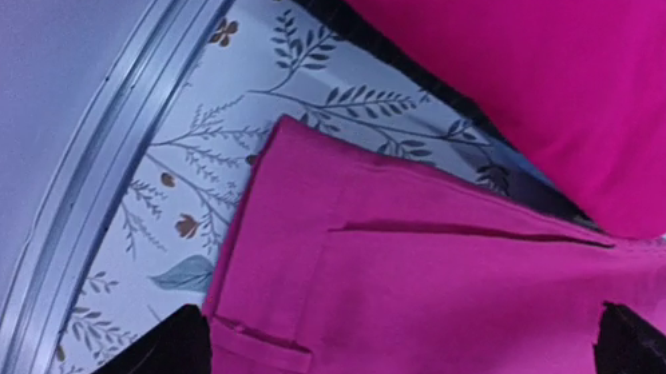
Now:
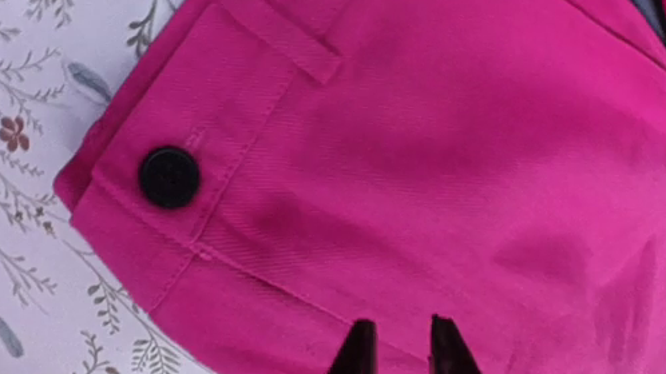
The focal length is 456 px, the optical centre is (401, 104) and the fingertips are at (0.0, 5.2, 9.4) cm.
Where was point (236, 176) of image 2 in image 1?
out of view
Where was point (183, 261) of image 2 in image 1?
out of view
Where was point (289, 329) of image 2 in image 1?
out of view
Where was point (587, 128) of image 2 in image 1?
[534, 320]
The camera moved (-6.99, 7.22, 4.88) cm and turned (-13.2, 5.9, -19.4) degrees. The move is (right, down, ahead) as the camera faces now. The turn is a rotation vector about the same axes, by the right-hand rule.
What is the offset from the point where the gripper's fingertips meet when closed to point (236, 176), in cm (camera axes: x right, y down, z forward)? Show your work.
Same point in image 1: out of view, so can't triangulate
Estimated depth ≈ 14.5 cm
Right of the camera ≈ -5.5 cm
Down from the camera ≈ 2.4 cm
From the fingertips = (right, down, depth) − fingertips = (-5.5, 2.4, 14.5) − (0.0, 5.2, 9.4) = (-5.5, -2.8, 5.1) cm
If I closed now, would that point be between the fingertips? no
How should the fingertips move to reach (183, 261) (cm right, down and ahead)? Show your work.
Same point in image 1: out of view, so can't triangulate
Estimated depth ≈ 13.4 cm
Right of the camera ≈ -7.2 cm
Down from the camera ≈ 5.2 cm
From the fingertips = (right, down, depth) − fingertips = (-7.2, 5.2, 13.4) − (0.0, 5.2, 9.4) = (-7.2, 0.0, 4.0) cm
If I closed now, would that point be between the fingertips? no
